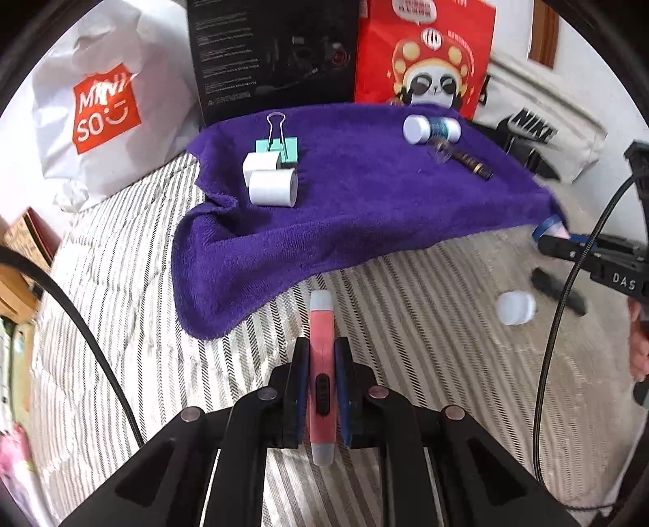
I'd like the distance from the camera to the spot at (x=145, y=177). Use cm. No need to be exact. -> It's 24 cm away.
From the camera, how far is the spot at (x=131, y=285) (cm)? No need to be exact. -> Its depth is about 15 cm.
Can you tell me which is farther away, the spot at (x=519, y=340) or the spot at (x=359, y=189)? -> The more distant is the spot at (x=359, y=189).
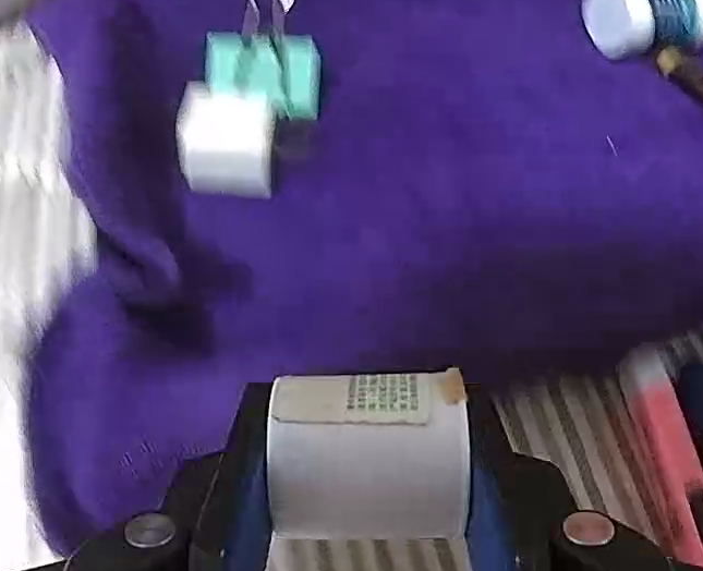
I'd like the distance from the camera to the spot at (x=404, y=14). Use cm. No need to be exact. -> It's 29 cm away.
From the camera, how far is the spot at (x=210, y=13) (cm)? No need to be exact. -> Its depth is about 27 cm.
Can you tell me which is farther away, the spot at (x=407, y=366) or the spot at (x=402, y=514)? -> The more distant is the spot at (x=407, y=366).
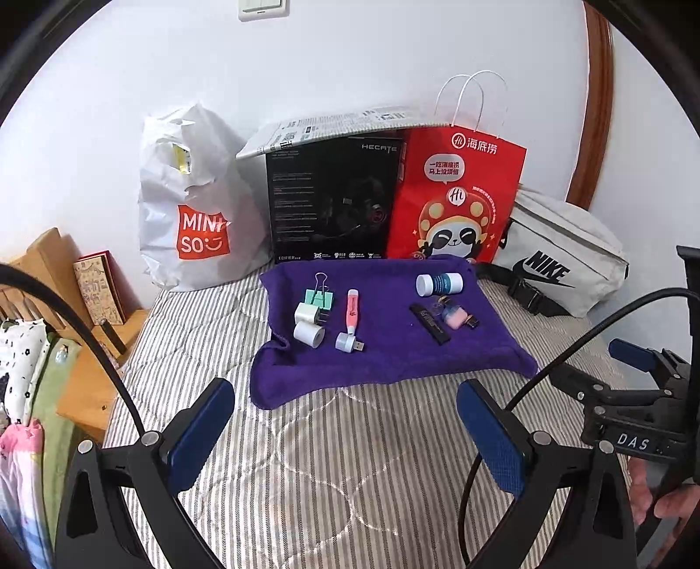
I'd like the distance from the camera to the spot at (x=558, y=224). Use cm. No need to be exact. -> It's 37 cm away.
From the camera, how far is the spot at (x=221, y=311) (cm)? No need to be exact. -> Its depth is about 40 cm.
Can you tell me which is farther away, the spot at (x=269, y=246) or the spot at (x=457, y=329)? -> The more distant is the spot at (x=269, y=246).
